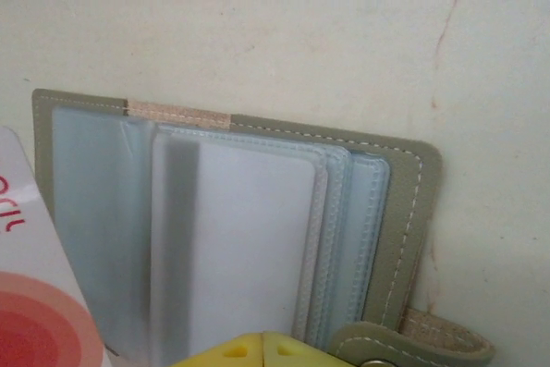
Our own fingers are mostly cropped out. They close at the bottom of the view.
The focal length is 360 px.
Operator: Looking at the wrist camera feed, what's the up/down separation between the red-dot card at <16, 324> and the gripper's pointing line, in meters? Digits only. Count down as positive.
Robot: -0.004
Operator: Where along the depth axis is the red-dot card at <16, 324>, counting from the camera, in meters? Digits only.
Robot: 0.097
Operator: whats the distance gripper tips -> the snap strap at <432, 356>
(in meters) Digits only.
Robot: 0.041
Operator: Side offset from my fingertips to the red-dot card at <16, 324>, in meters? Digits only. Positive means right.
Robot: -0.067
